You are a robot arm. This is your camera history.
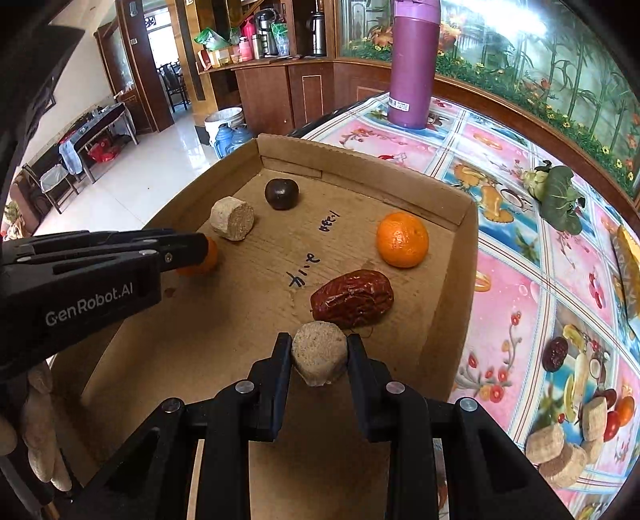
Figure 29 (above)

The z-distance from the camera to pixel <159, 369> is 4.9 inches.
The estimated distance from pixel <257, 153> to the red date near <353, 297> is 7.0 inches.
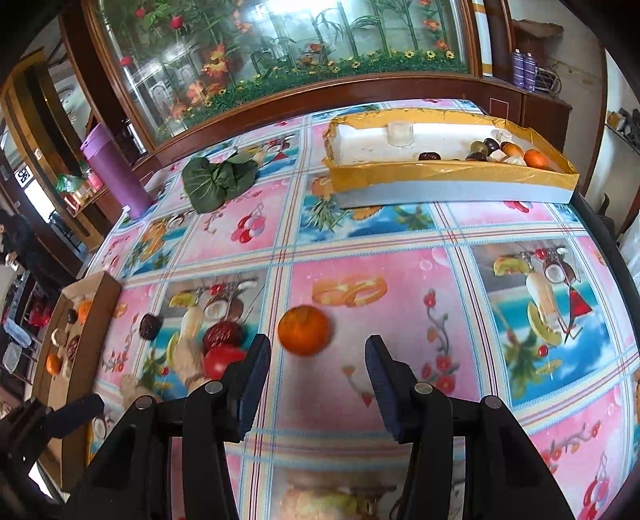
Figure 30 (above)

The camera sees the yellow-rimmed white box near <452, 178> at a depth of 6.9 inches.
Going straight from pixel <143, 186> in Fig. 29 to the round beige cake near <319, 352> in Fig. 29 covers 90.2 inches.
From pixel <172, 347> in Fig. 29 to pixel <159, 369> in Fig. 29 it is 0.7 inches.
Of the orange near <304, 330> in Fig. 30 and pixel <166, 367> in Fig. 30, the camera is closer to the orange near <304, 330> in Fig. 30.
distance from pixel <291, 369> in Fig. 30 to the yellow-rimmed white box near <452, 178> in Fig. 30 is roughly 7.8 inches
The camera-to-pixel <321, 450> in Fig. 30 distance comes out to 4.5 inches.
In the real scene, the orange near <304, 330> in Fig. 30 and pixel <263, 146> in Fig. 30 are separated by 14.4 inches, point to point.
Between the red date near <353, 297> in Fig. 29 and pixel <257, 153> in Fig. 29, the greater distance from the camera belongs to pixel <257, 153> in Fig. 29.
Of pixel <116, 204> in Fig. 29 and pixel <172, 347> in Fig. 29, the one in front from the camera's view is pixel <172, 347> in Fig. 29.
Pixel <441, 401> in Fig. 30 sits 2.6 inches from the camera.
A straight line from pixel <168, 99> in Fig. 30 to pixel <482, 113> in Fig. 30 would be 56.2 inches long.
